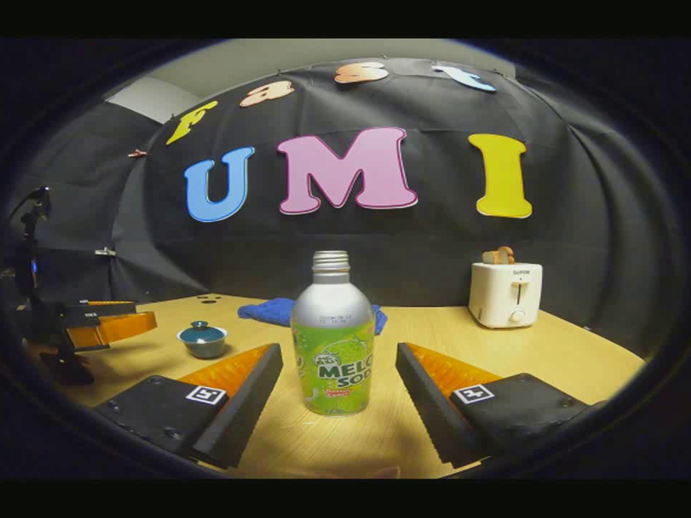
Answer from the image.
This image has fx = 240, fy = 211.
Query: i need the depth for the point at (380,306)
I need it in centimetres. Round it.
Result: approx. 63 cm
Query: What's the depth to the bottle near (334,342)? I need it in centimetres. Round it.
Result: approx. 16 cm
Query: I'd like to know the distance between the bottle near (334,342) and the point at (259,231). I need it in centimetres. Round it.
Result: approx. 61 cm
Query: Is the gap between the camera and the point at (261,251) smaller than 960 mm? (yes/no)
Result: yes
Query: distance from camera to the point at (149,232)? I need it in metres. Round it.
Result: approx. 0.86 m
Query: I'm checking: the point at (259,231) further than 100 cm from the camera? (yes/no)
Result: no
